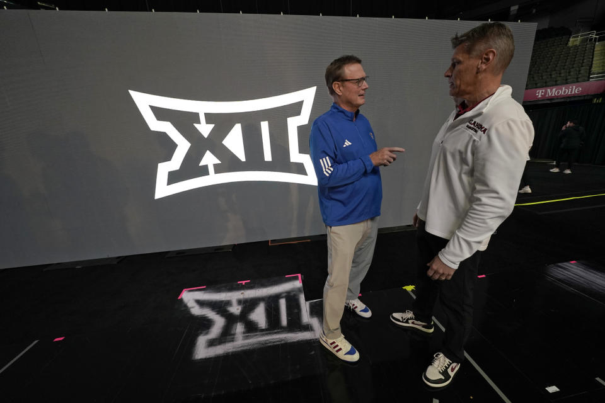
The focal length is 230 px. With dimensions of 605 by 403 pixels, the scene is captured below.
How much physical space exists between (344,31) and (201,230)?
2838mm

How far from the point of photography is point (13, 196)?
2.56 metres

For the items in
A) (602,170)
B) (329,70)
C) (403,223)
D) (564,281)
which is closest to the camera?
(329,70)

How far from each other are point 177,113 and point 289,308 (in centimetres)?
232

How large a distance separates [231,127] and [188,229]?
1369 millimetres

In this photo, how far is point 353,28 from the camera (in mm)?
2578

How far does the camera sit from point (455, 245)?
1.01 m

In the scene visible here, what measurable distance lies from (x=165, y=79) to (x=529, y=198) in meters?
6.19

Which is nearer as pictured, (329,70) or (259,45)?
(329,70)

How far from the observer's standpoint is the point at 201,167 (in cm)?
275

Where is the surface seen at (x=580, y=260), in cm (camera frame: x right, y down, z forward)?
(278, 59, 235)

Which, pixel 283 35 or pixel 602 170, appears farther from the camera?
pixel 602 170

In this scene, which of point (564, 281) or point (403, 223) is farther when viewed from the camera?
point (403, 223)

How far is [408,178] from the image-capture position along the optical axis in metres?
3.19

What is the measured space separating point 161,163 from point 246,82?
52.1 inches

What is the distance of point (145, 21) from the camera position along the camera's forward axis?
2.31 metres

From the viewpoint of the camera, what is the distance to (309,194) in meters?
3.01

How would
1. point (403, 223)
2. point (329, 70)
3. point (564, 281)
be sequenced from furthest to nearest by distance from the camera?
point (403, 223), point (564, 281), point (329, 70)

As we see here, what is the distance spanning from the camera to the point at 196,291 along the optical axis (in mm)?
2209

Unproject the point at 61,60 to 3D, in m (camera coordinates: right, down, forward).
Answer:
(-2.36, -1.38, 2.30)

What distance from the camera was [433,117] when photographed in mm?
3012

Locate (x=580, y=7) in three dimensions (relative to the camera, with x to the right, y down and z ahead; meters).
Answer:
(11.06, -7.73, 9.34)

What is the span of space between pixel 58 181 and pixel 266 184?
2.27m
